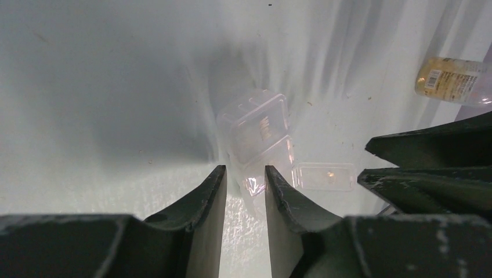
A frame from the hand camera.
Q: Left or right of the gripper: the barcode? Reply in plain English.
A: In the photo, the barcode is found to the right of the gripper.
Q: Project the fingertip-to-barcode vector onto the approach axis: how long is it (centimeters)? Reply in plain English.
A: Projected onto the approach axis, the distance from the fingertips to the barcode comes to 17.4 cm.
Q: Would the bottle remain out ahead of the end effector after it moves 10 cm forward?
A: yep
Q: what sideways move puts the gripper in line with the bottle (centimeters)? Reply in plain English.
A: Seen from the wrist camera, the bottle is offset from the fingertips by 24.4 cm to the right.
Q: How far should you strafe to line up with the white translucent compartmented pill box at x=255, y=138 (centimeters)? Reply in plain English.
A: Lining my fingers up with the white translucent compartmented pill box takes a sideways move of 0.6 cm to the right.
